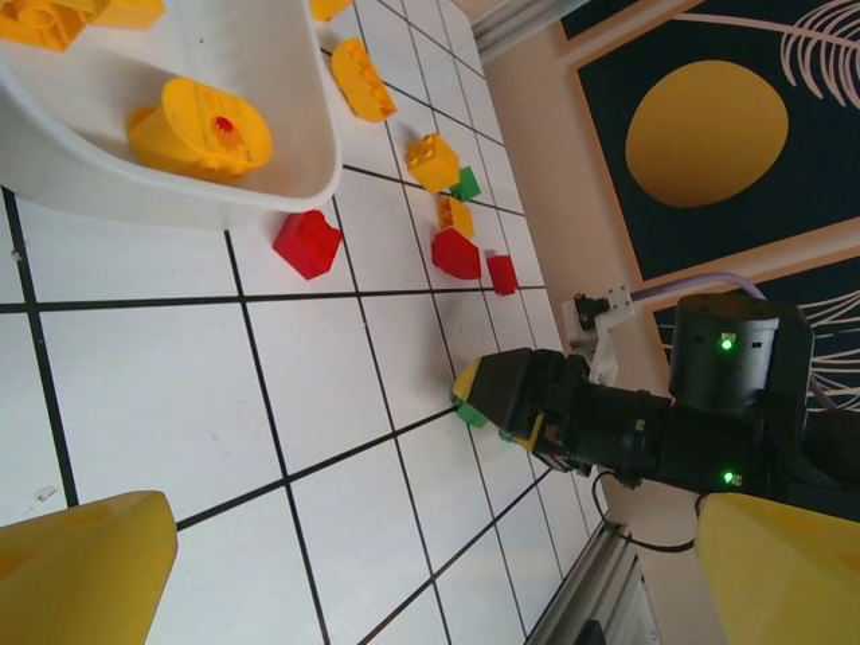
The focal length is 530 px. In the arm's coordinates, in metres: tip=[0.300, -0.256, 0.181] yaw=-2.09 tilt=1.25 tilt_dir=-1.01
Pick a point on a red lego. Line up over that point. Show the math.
Red lego: at (305, 242)
Spot straight below the gripper: (17, 570)
Offset right in the picture ~ 0.079 m
Offset up in the picture ~ 0.182 m
Picture right, in the arm's axes = (cos(yaw), sin(yaw)) = (cos(-2.09), sin(-2.09)) = (-0.496, -0.868)
Picture up, in the arm's axes = (-sin(yaw), cos(yaw)) = (0.868, -0.496)
Move = offset right * picture right + offset up * picture up = 0.079 * (-0.496, -0.868) + 0.182 * (0.868, -0.496) = (0.119, -0.159) m
New position = tip + move = (0.300, -0.256) + (0.119, -0.159) = (0.419, -0.415) m
Length of the move = sqrt(0.119**2 + (-0.159)**2) = 0.199 m
Lined up before the move (within 0.02 m)? 0.199 >= 0.02, so no
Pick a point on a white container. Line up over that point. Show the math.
White container: at (67, 157)
Spot straight below the gripper: (17, 570)
Offset right in the picture ~ -0.049 m, after correcting for the viewing angle (in raw pixels, the point is right of the landing spot)
Offset up in the picture ~ 0.117 m
Picture right, in the arm's axes = (cos(yaw), sin(yaw)) = (cos(-2.09), sin(-2.09)) = (-0.496, -0.868)
Picture up, in the arm's axes = (-sin(yaw), cos(yaw)) = (0.868, -0.496)
Move = offset right * picture right + offset up * picture up = -0.049 * (-0.496, -0.868) + 0.117 * (0.868, -0.496) = (0.126, -0.015) m
New position = tip + move = (0.300, -0.256) + (0.126, -0.015) = (0.426, -0.271) m
Length of the move = sqrt(0.126**2 + (-0.015)**2) = 0.127 m
Lined up before the move (within 0.02 m)? 0.127 >= 0.02, so no
